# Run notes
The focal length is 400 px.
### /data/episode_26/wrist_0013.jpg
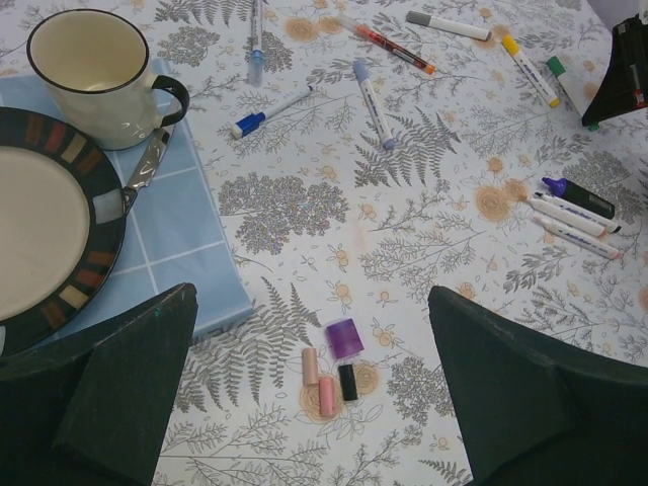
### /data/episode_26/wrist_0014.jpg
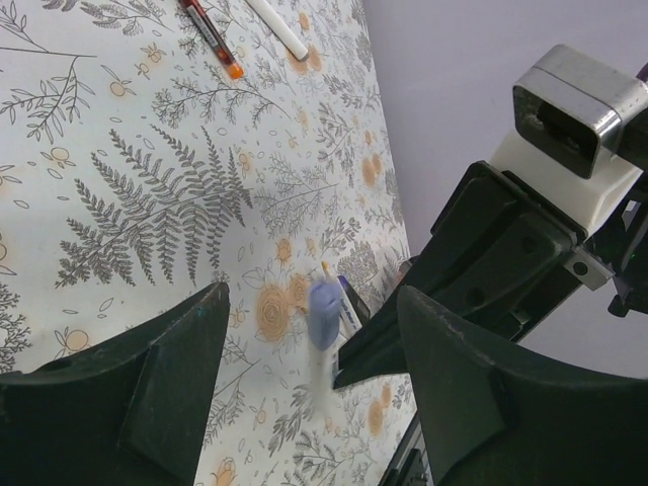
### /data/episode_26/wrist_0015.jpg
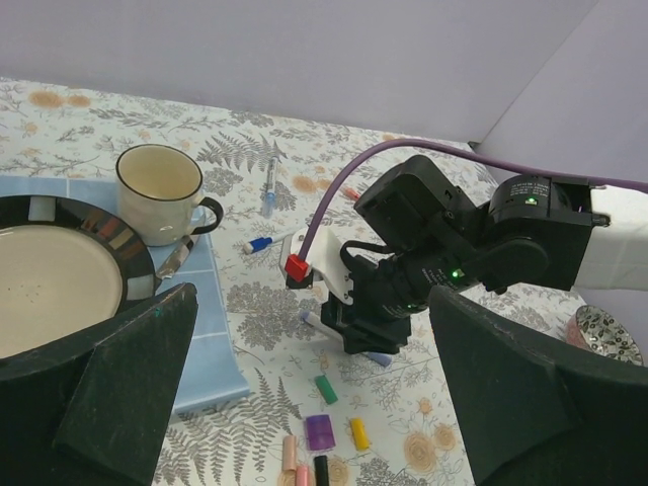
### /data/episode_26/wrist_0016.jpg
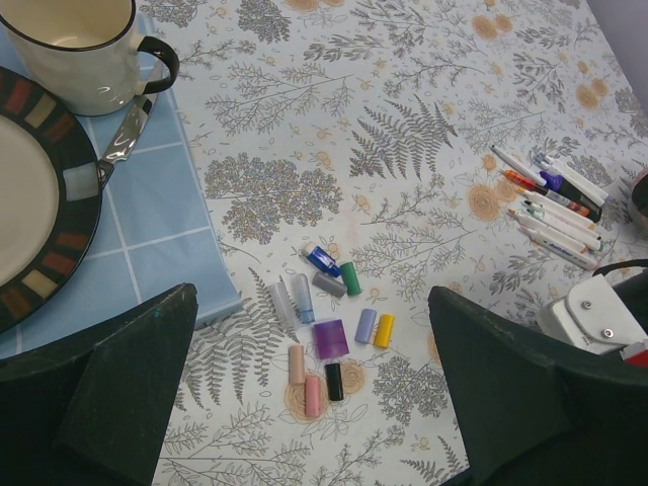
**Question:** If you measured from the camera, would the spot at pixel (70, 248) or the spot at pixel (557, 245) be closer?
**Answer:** The spot at pixel (70, 248)

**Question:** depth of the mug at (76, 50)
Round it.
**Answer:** 27cm

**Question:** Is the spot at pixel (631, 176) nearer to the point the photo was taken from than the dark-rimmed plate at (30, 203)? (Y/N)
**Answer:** N

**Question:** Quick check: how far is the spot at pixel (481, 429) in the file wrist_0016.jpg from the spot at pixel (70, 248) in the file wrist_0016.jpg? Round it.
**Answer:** 29cm

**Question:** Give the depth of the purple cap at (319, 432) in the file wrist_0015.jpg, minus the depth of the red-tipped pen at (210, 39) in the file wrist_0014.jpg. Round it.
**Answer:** 10cm

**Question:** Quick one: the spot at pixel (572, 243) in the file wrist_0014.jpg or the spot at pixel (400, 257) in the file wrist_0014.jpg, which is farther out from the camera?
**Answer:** The spot at pixel (400, 257) in the file wrist_0014.jpg

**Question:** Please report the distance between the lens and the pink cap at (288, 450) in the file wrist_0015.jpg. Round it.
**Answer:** 38cm

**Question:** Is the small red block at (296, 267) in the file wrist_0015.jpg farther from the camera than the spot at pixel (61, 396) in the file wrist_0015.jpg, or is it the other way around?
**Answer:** The small red block at (296, 267) in the file wrist_0015.jpg

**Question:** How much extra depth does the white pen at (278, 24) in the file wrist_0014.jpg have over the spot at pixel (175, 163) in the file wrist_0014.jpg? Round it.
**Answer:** 12cm

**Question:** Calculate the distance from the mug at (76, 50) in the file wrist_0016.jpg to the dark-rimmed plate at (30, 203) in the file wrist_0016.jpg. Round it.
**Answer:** 12cm

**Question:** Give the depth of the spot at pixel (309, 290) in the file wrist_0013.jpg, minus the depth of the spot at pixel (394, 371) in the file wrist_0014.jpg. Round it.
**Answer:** 17cm

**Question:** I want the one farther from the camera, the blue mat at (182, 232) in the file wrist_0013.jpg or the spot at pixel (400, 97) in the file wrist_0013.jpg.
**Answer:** The spot at pixel (400, 97) in the file wrist_0013.jpg

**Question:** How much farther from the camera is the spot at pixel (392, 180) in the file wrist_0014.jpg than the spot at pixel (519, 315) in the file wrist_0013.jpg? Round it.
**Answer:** 20cm

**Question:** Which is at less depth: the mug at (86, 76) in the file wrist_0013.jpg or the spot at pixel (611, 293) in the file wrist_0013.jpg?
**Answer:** The mug at (86, 76) in the file wrist_0013.jpg

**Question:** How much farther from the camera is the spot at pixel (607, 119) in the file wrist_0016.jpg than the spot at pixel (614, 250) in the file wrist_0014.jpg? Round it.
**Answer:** 32cm

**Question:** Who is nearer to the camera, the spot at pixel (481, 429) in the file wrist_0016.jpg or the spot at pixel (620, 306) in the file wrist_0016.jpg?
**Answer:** The spot at pixel (481, 429) in the file wrist_0016.jpg

